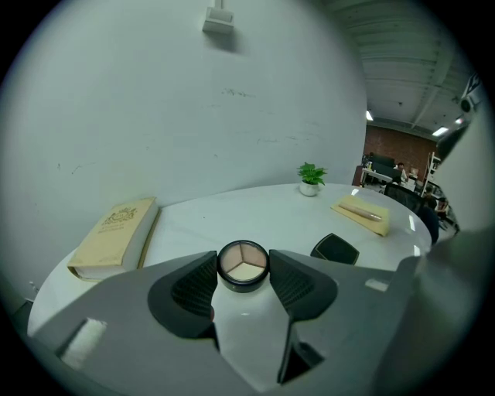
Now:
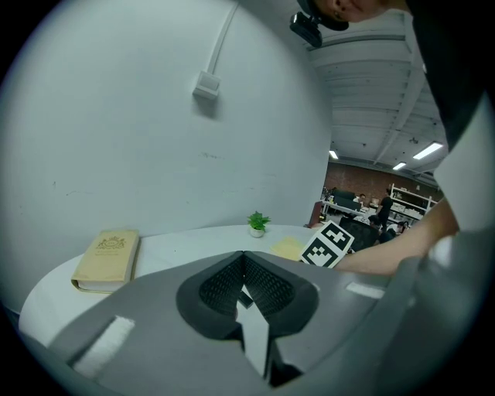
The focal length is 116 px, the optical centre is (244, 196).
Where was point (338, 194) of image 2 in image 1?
[376, 160]
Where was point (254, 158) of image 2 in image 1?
[291, 100]
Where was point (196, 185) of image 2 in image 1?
[224, 131]
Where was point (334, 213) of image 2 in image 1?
[371, 183]
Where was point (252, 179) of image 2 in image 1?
[292, 127]
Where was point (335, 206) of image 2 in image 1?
[373, 174]
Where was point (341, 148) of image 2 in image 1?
[375, 107]
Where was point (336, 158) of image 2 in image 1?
[371, 119]
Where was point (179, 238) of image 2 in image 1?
[208, 203]
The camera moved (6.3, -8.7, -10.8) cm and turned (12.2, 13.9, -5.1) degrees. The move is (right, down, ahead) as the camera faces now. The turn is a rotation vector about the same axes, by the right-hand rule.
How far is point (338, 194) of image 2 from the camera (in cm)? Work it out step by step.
Match in image 1: (376, 160)
Lens distortion: too large to triangulate
Estimated depth ≈ 304.0 cm
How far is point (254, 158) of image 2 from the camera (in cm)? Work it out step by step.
Match in image 1: (291, 100)
Lens distortion: too large to triangulate
Estimated depth ≈ 60.2 cm
